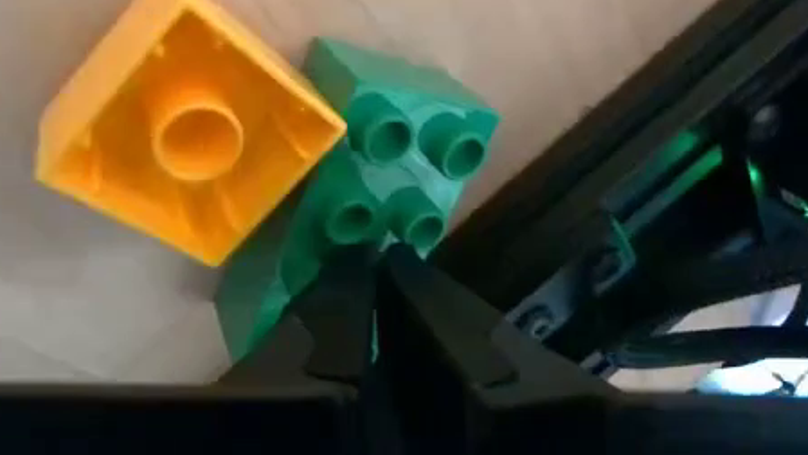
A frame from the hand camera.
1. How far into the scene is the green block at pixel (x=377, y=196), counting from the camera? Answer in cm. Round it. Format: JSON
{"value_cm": 10}
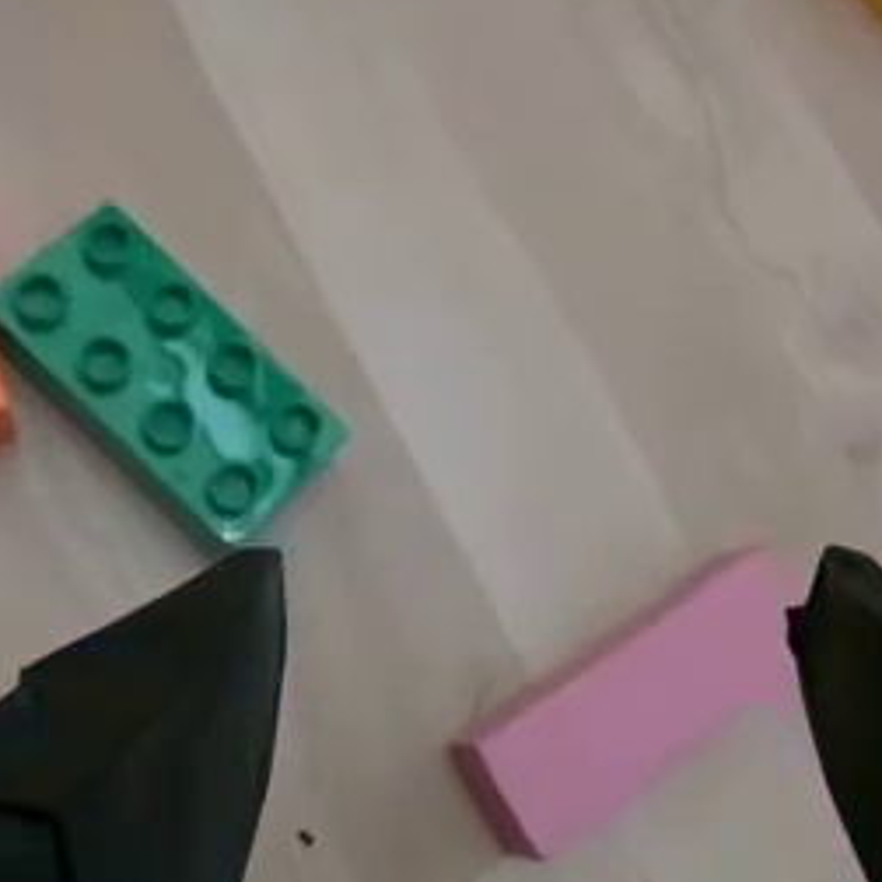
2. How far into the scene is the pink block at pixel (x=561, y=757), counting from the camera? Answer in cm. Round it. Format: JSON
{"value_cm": 21}
